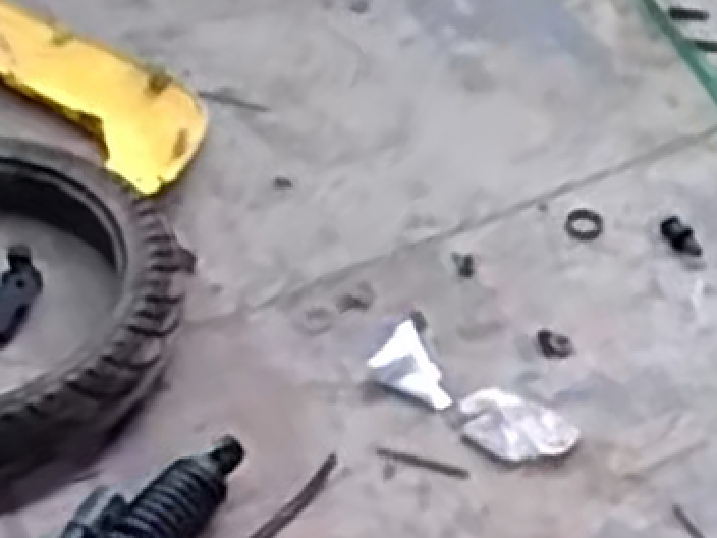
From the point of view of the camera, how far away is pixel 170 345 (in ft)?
3.623

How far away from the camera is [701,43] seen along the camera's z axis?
1440mm

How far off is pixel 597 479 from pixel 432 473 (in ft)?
0.357

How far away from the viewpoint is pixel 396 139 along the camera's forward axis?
1.326m

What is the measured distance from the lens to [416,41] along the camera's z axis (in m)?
1.433

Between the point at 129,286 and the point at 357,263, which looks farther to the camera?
the point at 357,263

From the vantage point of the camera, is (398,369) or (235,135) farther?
(235,135)

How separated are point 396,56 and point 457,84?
7.1 centimetres

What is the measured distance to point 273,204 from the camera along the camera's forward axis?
1.259 meters

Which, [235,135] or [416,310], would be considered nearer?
[416,310]

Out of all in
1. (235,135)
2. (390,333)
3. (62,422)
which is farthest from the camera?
(235,135)

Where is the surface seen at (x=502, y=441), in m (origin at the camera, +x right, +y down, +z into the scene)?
(0.098, 0.118, 1.096)

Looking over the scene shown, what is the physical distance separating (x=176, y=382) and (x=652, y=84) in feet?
1.745

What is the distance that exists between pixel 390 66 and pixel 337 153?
0.482 feet

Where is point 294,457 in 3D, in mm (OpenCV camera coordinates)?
(-44, 129, 1073)

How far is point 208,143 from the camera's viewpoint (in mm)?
1274

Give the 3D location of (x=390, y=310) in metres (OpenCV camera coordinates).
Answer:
(0.023, 0.031, 1.176)

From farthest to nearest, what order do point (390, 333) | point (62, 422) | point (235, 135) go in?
point (235, 135)
point (390, 333)
point (62, 422)

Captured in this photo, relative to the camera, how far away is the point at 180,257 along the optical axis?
3.842 ft

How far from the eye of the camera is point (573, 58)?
4.672ft

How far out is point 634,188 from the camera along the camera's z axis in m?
1.295

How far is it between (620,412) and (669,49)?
441 millimetres

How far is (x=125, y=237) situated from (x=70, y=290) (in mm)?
64
